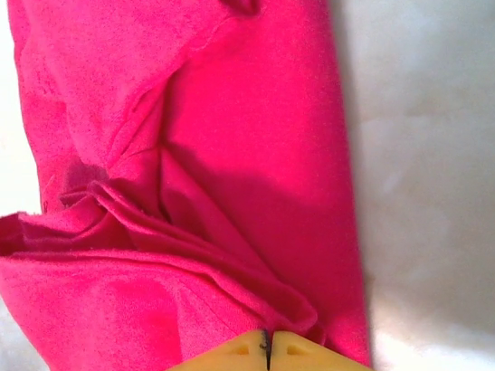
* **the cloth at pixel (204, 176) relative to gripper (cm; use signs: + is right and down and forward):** (-2.2, -3.1, 5.0)
